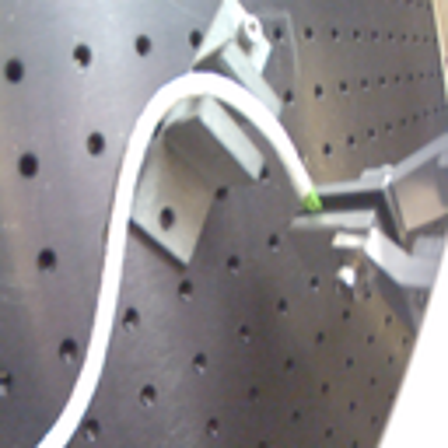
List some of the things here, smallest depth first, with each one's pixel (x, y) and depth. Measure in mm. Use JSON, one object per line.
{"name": "gray metal bracket", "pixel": [236, 47], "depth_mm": 124}
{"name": "gray metal bracket", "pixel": [197, 152], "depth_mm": 132}

